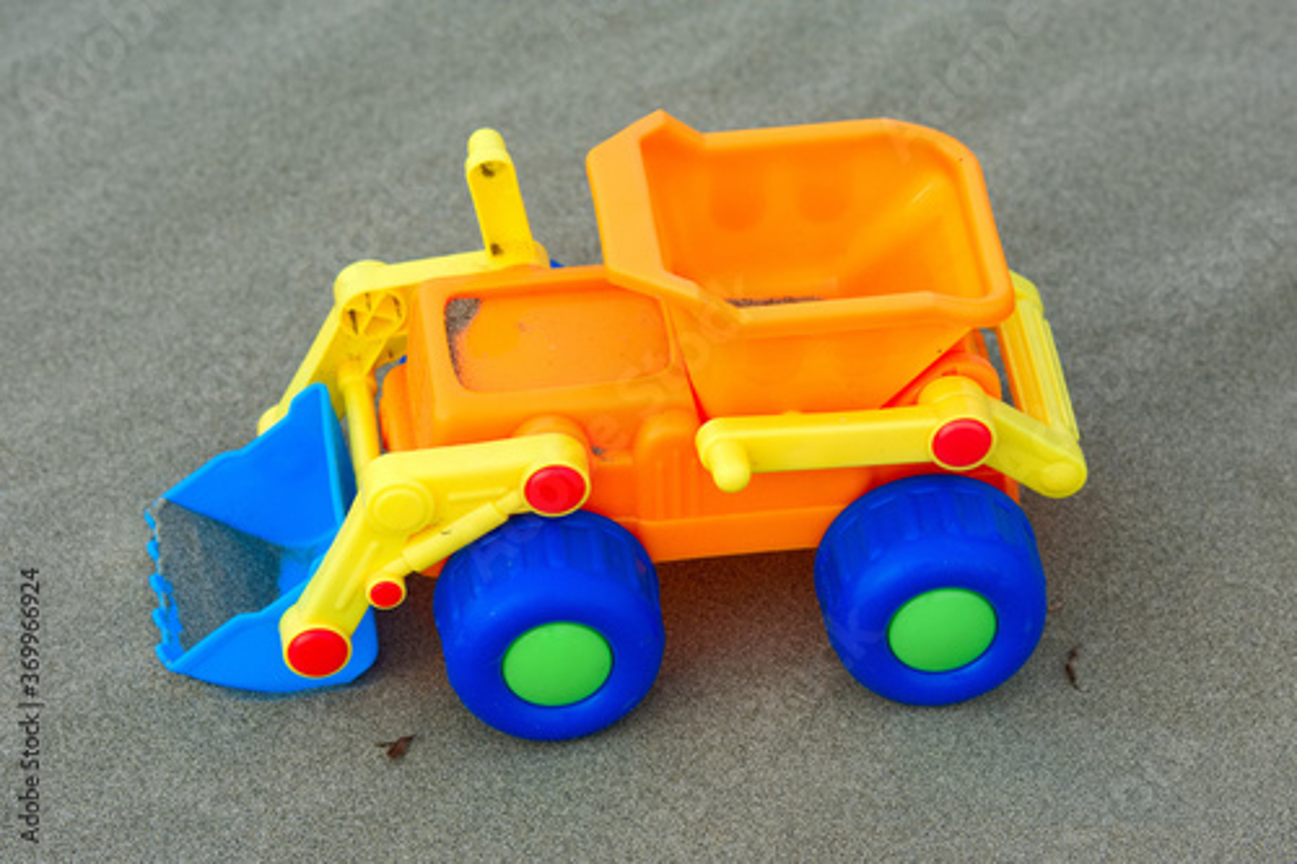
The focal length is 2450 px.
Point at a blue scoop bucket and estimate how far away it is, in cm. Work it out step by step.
Position in the image: (252, 553)
Endpoints: (211, 681), (307, 387)
Size in pixels = √((307 - 211)² + (681 - 387)²) = 309 px
True size ≈ 11.8 cm
Distance from the camera = focal length × true size / size in pixels = 2450 × 11.8 / 309 = 93.6 cm
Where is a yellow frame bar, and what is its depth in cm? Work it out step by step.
Position in the image: (914, 426)
Endpoints: (701, 457), (1070, 400)
Size in pixels = √((1070 - 701)² + (457 - 400)²) = 373 px
True size ≈ 13.1 cm
Distance from the camera = focal length × true size / size in pixels = 2450 × 13.1 / 373 = 86.0 cm
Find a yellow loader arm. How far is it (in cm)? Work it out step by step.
Position in the image: (390, 291)
Endpoints: (263, 432), (514, 172)
Size in pixels = √((514 - 263)² + (432 - 172)²) = 361 px
True size ≈ 13.7 cm
Distance from the camera = focal length × true size / size in pixels = 2450 × 13.7 / 361 = 93.0 cm
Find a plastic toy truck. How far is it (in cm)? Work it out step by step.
Position in the image: (647, 432)
Endpoints: (156, 556), (1051, 338)
Size in pixels = √((1051 - 156)² + (556 - 338)²) = 921 px
True size ≈ 33.2 cm
Distance from the camera = focal length × true size / size in pixels = 2450 × 33.2 / 921 = 88.3 cm
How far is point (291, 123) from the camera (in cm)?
117.3
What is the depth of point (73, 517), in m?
0.994
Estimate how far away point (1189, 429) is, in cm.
101.8
